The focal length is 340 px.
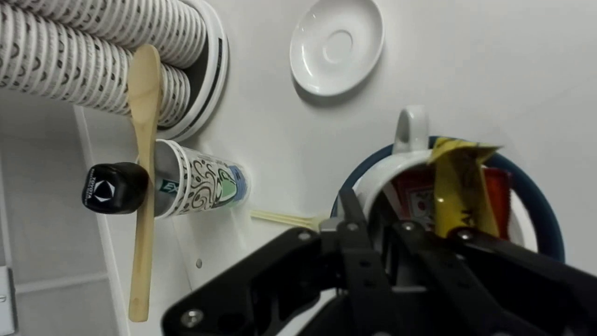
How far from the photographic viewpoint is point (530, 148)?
0.946 ft

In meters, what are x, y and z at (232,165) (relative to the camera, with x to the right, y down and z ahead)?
(-0.087, -0.005, 0.440)

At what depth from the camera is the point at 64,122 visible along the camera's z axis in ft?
1.69

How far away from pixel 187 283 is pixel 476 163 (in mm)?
471

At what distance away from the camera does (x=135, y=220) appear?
48.1 centimetres

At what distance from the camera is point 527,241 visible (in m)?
0.24

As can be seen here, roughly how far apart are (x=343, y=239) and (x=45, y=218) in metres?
0.44

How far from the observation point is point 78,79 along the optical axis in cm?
38.9

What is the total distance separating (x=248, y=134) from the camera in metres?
0.47

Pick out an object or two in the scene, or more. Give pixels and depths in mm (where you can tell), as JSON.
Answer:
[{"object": "white cup", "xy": [379, 176], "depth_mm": 163}, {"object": "red packet", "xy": [417, 191]}, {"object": "white counter", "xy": [270, 117], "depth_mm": 450}, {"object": "yellow packet", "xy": [459, 191], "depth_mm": 147}, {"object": "wooden spoon", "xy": [147, 136], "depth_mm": 374}]

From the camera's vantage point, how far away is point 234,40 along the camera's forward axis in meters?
0.50

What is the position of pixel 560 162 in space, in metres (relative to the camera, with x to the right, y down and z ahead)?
(0.210, -0.006, 0.277)

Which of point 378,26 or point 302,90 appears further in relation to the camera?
point 302,90

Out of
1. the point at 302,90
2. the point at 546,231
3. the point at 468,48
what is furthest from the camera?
the point at 302,90

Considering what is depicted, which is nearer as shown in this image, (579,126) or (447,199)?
(447,199)

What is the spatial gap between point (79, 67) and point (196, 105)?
14.4 centimetres

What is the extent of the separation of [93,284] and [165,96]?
258 millimetres

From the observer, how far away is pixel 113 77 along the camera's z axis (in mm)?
416
